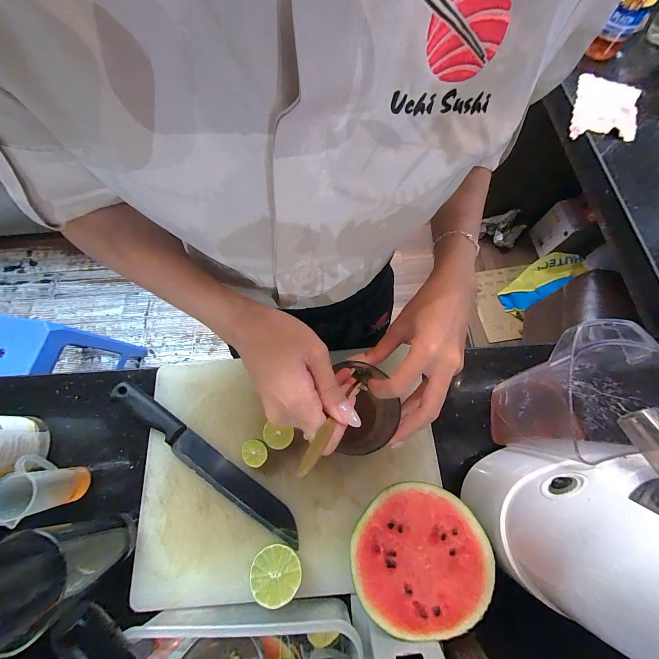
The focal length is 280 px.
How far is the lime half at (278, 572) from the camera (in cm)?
33.1
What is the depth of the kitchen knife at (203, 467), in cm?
37.8
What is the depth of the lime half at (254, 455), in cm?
38.1
